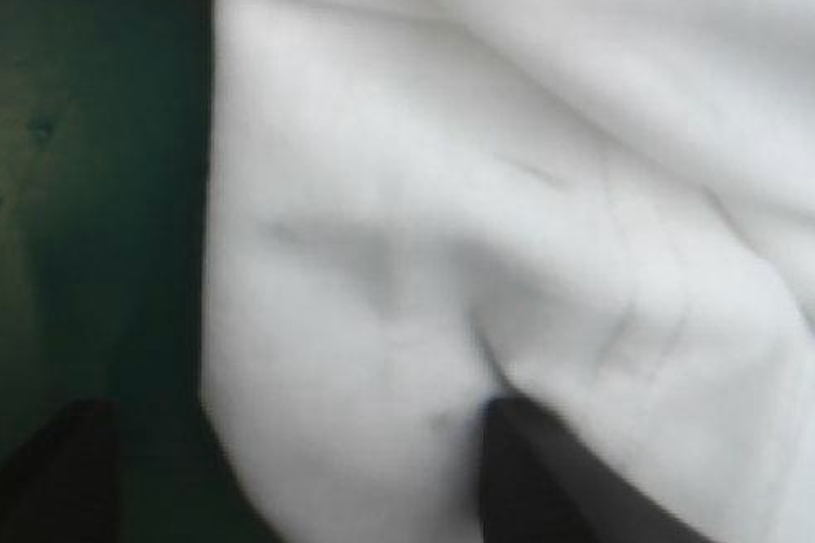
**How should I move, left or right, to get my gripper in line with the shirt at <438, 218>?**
right

